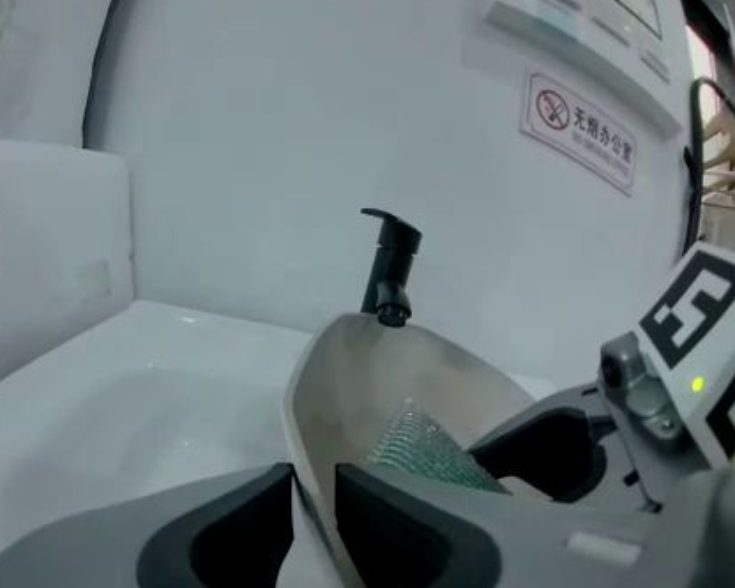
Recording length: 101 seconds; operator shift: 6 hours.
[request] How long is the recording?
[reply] The recording is 101 seconds long.
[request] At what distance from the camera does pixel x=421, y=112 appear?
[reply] Somewhere near 0.347 m.
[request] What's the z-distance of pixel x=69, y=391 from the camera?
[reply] Its depth is about 0.153 m.
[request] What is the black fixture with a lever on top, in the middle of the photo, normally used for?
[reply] It is normally used to turn water on and off and control its flow.
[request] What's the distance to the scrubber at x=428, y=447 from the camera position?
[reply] The scrubber at x=428, y=447 sits about 0.142 m away.
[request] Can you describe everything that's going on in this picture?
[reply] Gripper jaws with dark tips reach in from the bottom, and a second gripper with black-and-white square markers comes in from the right, near a green textured mesh item in a beige basin. A black tap stands at the back of the basin against a pale wall. A no-smoking notice is on the wall, and some hangers can be seen at the far right.
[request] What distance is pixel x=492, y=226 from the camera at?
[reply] Roughly 0.391 m from the viewpoint.
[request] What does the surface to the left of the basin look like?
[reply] It is a smooth, shiny white surface that meets a pale wall.
